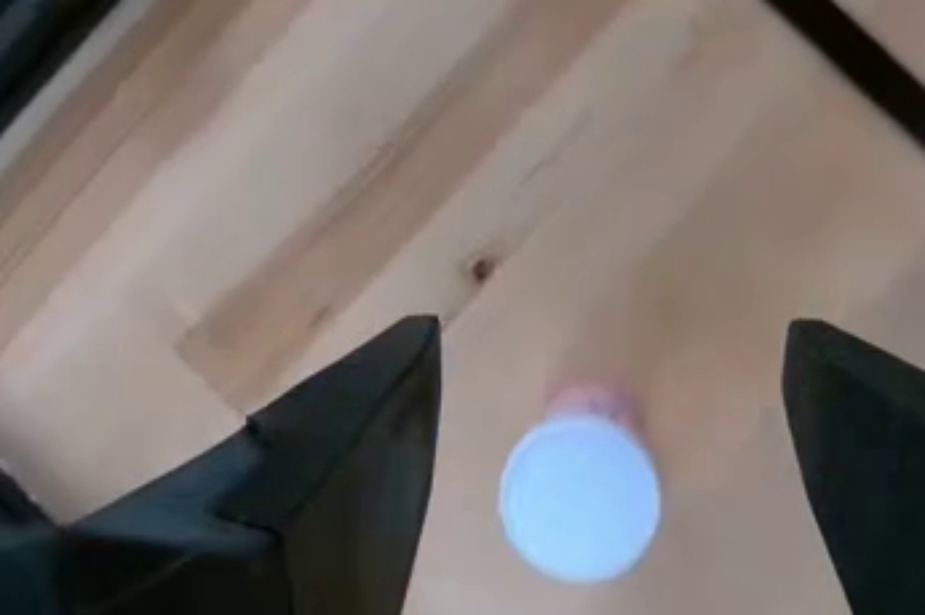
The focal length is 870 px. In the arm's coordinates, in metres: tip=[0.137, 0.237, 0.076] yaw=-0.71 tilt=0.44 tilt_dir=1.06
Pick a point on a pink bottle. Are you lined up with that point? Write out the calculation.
Pink bottle: at (578, 498)
Where the gripper would land: (632, 324)
Error right in the image ≈ -0.009 m
Error up in the image ≈ -0.025 m
Image right, in the arm's axes = (cos(yaw), sin(yaw)) = (cos(-0.71), sin(-0.71)) = (0.758, -0.652)
Image up, in the arm's axes = (-sin(yaw), cos(yaw)) = (0.652, 0.758)
Move = error right · image right + error up · image up = -0.009 · (0.758, -0.652) + (-0.025) · (0.652, 0.758) = (-0.023, -0.013) m
Target = tip + move = (0.137, 0.237) + (-0.023, -0.013) = (0.114, 0.224) m
Distance to move = √((-0.023)² + (-0.013)²) = 0.026 m
Lined up (within 0.02 m)? 0.026 ≥ 0.02, so no
